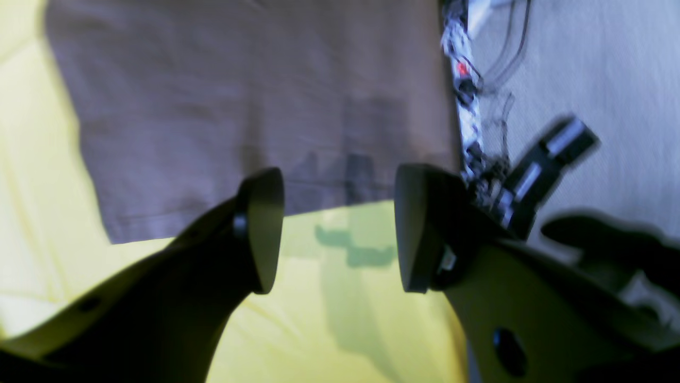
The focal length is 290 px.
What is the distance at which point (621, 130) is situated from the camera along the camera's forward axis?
0.530 ft

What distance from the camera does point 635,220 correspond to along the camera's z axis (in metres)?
0.176

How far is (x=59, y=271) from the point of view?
27.8 centimetres

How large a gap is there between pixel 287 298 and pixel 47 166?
0.762 feet

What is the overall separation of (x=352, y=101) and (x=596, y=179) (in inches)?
6.11

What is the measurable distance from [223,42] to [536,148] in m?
0.204

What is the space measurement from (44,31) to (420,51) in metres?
0.262

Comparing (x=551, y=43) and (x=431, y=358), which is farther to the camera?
(x=431, y=358)

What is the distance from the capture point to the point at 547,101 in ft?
0.536

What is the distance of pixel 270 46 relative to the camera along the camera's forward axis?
17.8 cm

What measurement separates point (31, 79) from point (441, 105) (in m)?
0.302

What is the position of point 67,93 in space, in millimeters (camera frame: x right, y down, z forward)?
(-209, -76, 214)

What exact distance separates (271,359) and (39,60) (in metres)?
0.299

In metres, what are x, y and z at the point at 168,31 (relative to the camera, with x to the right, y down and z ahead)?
(-0.115, -0.106, 0.185)

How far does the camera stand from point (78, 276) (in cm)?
27.5

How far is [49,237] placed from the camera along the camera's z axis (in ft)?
0.875

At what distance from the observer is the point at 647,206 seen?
0.564ft

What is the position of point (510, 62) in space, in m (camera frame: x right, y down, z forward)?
(0.092, -0.074, 0.160)

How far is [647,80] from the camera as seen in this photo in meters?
0.152

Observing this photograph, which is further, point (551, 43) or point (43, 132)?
point (43, 132)
